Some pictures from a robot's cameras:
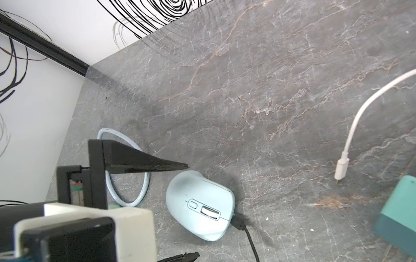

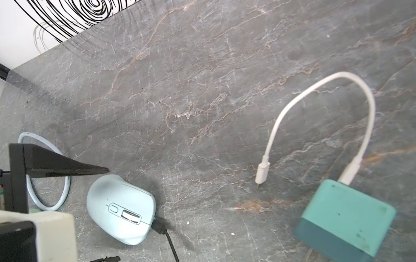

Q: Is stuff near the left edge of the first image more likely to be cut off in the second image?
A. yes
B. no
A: A.
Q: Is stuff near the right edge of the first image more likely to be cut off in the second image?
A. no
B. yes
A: A.
